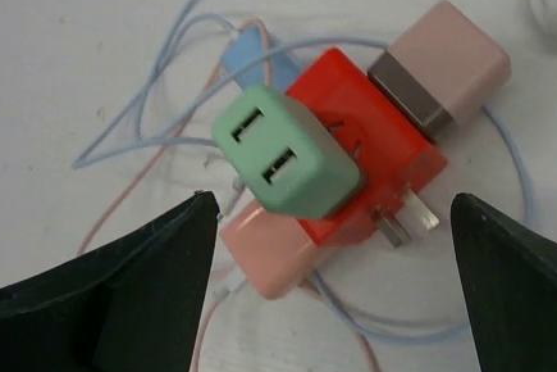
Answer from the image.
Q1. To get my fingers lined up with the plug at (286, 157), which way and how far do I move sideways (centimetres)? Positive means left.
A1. +1.5

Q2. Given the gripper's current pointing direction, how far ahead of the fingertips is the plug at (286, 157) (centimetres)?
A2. 1.5

